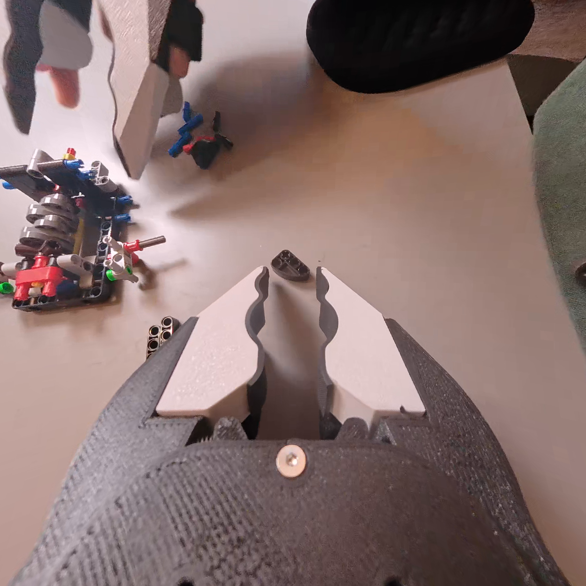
1. I'm trying to figure out if the point at (x=58, y=215) or the point at (x=519, y=461) is closer to the camera. Which?
It's the point at (x=519, y=461).
2. Between the point at (x=20, y=322) and the point at (x=551, y=400), which is at greater depth?
It would be the point at (x=20, y=322).
3. closest to cam between the point at (x=268, y=199) and the point at (x=394, y=309)?
The point at (x=394, y=309) is closest.
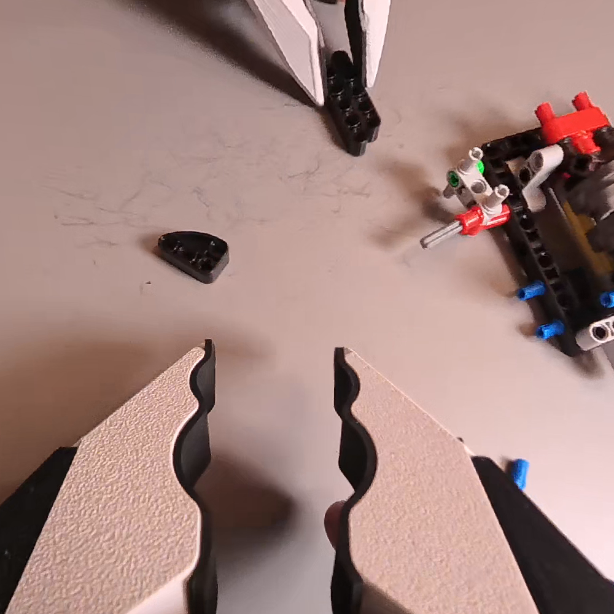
4. I'm trying to figure out if the point at (x=11, y=157) or the point at (x=567, y=520) is closer to the camera. Which?
It's the point at (x=567, y=520).
5. Between the point at (x=555, y=36) and the point at (x=310, y=234), which is at greater depth?
It would be the point at (x=555, y=36).
6. closest to cam between the point at (x=124, y=546) and the point at (x=373, y=85)?
The point at (x=124, y=546) is closest.
